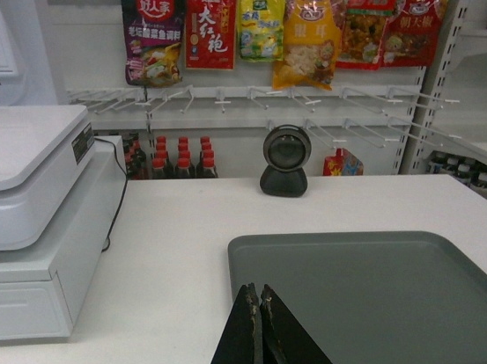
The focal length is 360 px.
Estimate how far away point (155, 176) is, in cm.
95.1
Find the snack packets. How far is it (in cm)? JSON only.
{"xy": [211, 33], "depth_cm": 98.6}
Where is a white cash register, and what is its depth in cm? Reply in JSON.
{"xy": [7, 207], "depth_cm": 32.0}
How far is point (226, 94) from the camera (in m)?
1.095
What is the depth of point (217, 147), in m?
1.188
